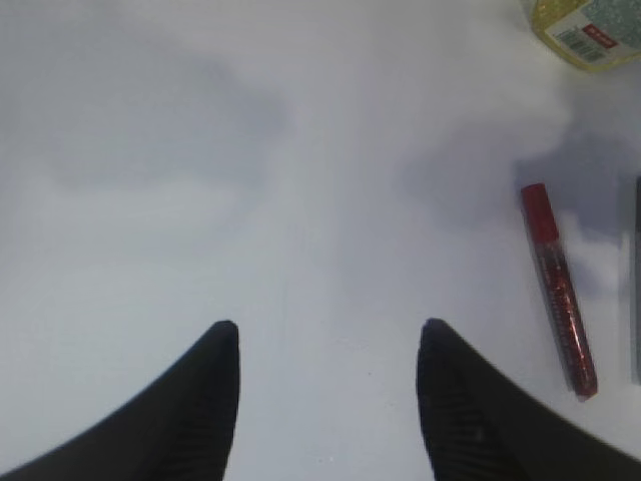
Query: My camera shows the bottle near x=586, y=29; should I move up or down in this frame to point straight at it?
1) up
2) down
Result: 1
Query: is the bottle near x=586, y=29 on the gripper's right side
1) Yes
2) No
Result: 1
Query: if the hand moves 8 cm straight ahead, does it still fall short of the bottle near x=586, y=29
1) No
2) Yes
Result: 2
